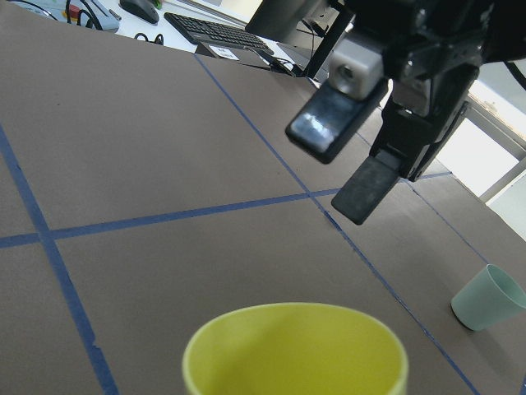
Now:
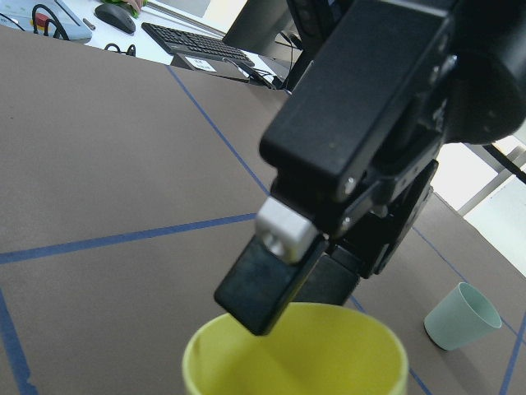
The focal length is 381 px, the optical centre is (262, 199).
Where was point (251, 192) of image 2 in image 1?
[281, 176]
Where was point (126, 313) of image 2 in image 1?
[175, 285]
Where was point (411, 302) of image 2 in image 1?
[438, 284]
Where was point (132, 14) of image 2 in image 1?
[155, 5]
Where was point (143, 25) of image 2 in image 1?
[166, 15]
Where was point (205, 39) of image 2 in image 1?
[226, 29]
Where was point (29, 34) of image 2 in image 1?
[64, 24]
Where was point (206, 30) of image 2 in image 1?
[225, 19]
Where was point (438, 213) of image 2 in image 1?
[460, 199]
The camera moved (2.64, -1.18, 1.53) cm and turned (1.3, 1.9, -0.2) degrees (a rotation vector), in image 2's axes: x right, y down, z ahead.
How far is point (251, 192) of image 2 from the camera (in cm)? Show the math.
In image 1: (281, 176)
Lens distortion: small
With the camera's turn undone = (281, 176) rotated by (-1.3, -1.9, 0.2) degrees = (268, 185)
Shift in x = 268 - 251 = 17 px
Pixels from centre = 268 - 262 = 6 px
Depth = (focal length * move right - pixels from centre * move ahead) / shift = (381 * 2.64 - 6 * 1.53) / 17 = (1005.84 - 9.18) / 17 = 996.66 / 17 = 58.6 cm
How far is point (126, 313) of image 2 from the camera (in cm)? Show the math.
In image 1: (175, 285)
Lens distortion: small
With the camera's turn undone = (175, 285) rotated by (-1.3, -1.9, 0.2) degrees = (161, 295)
Shift in x = 161 - 126 = 35 px
Pixels from centre = 161 - 262 = -101 px
Depth = (focal length * move right - pixels from centre * move ahead) / shift = (381 * 2.64 - (-101) * 1.53) / 35 = (1005.84 - (-154.53)) / 35 = 1160.37 / 35 = 33.2 cm
